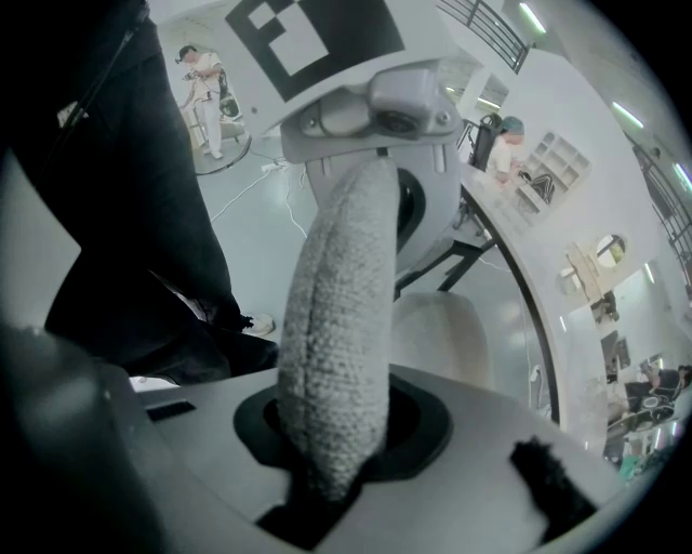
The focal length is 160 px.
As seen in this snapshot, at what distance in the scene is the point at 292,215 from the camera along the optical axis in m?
1.171

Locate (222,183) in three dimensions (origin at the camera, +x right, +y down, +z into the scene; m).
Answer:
(-1.289, -0.960, 1.273)

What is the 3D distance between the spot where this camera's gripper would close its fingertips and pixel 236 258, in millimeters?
1106

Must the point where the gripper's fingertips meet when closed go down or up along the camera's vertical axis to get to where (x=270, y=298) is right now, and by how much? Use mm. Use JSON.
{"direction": "down", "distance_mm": 65}

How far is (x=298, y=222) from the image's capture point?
45.18 inches

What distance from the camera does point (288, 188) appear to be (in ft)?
4.378

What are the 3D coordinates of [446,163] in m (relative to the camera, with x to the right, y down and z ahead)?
(0.065, -0.075, 0.085)

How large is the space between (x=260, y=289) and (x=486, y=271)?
194.5 cm

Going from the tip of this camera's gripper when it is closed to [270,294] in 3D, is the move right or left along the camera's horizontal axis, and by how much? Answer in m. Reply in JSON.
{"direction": "left", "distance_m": 0.430}

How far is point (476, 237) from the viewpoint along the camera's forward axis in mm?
1557

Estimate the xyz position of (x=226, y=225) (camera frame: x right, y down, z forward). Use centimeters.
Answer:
(-92.3, -39.1, 103.2)

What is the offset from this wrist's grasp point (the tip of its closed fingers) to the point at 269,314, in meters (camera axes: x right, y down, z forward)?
(-0.414, 0.147, 0.703)

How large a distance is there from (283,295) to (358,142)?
2.908 feet

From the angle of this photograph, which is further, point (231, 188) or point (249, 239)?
point (231, 188)

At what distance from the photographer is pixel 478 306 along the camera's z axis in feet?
3.613

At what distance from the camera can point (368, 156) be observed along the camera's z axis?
0.317ft

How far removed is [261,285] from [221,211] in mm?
830

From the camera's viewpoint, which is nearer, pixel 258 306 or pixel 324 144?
pixel 324 144

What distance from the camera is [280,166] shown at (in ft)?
4.982

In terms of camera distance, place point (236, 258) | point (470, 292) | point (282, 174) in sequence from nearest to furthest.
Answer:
1. point (236, 258)
2. point (470, 292)
3. point (282, 174)

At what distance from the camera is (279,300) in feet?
2.810

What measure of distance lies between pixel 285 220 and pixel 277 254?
324 mm

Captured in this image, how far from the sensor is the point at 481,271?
131.7cm

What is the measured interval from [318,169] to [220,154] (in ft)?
9.113

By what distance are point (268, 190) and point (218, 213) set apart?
1.571 feet

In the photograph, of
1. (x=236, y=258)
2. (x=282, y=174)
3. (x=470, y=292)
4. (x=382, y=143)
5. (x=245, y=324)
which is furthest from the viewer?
(x=282, y=174)

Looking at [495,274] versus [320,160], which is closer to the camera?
[320,160]
